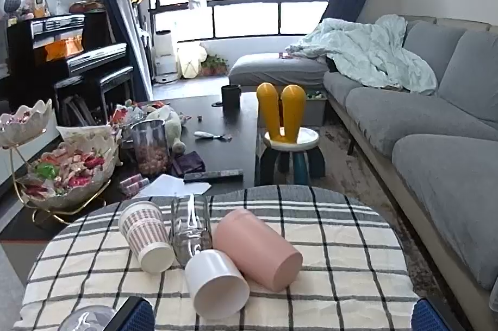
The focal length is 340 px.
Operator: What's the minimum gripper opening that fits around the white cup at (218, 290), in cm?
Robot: The white cup at (218, 290): about 6.1 centimeters.
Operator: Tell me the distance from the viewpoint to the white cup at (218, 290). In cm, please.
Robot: About 35.9 centimeters.
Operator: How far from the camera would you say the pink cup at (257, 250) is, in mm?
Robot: The pink cup at (257, 250) sits about 398 millimeters away.
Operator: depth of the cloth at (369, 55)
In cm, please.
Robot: Roughly 206.0 centimeters.
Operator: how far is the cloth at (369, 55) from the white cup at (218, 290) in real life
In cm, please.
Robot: approx 214.3 centimeters
